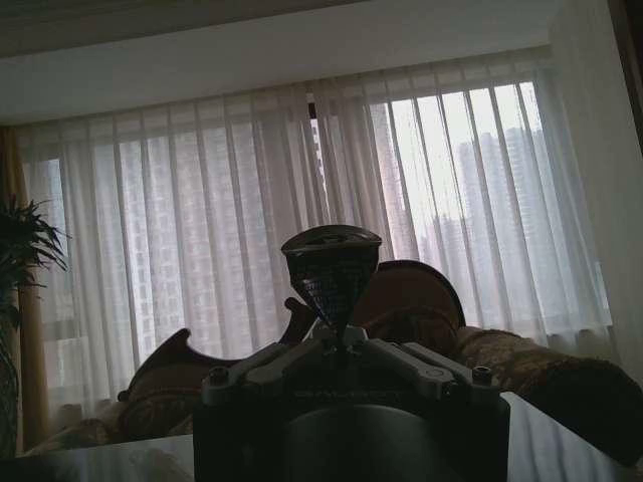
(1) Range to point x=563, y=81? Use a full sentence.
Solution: The distance between the lens and point x=563, y=81 is 207cm.
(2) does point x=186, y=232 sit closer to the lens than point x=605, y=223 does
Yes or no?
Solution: no
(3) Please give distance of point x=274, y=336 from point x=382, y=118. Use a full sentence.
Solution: Measured point to point, point x=274, y=336 and point x=382, y=118 are 159cm apart.
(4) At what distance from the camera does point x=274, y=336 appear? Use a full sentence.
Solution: Looking through the camera, point x=274, y=336 is about 245cm away.
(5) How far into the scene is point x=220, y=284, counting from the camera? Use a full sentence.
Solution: The depth of point x=220, y=284 is 252cm.
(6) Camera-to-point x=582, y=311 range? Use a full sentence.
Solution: Point x=582, y=311 has a depth from the camera of 245cm.
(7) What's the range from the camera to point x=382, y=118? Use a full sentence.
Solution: The estimated depth of point x=382, y=118 from the camera is 262cm.
